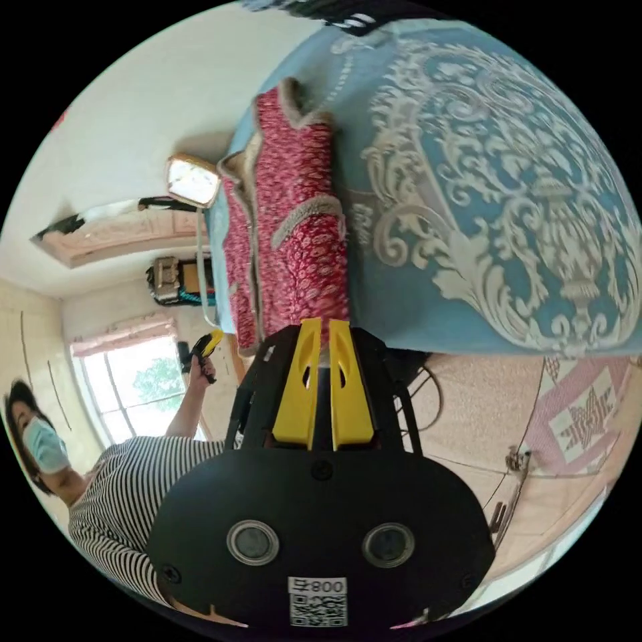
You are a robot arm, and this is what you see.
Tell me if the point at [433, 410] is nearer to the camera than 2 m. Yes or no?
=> Yes
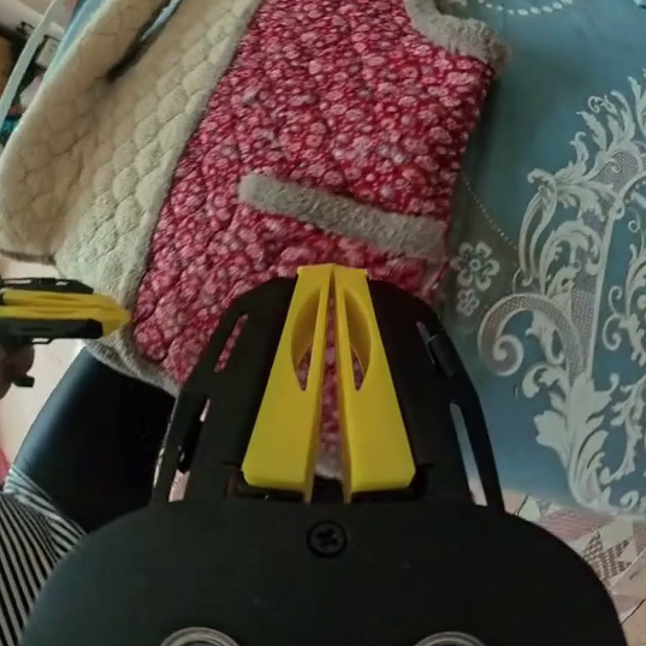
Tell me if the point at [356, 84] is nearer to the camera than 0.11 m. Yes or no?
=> No
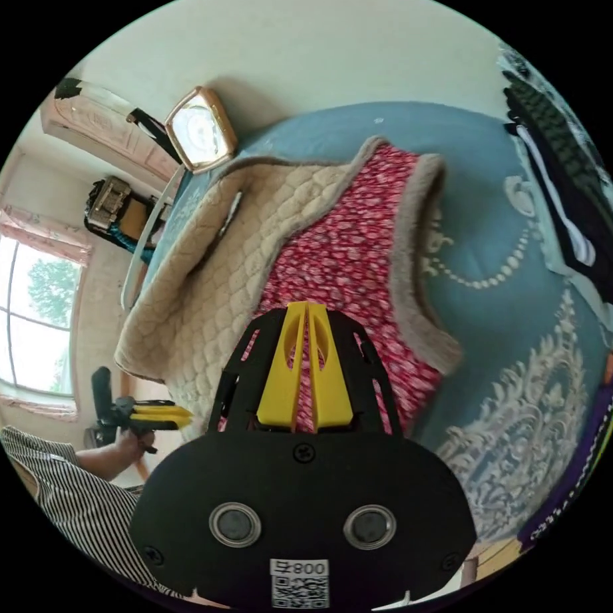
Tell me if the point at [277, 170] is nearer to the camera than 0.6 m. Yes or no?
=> Yes
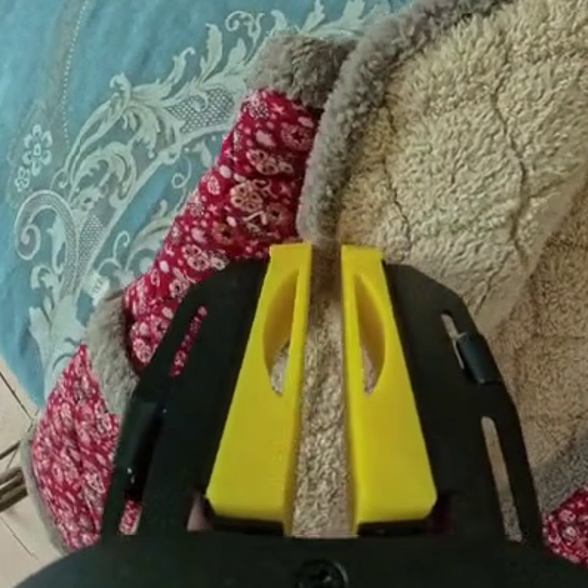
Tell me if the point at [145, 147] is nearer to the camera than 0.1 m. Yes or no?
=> No
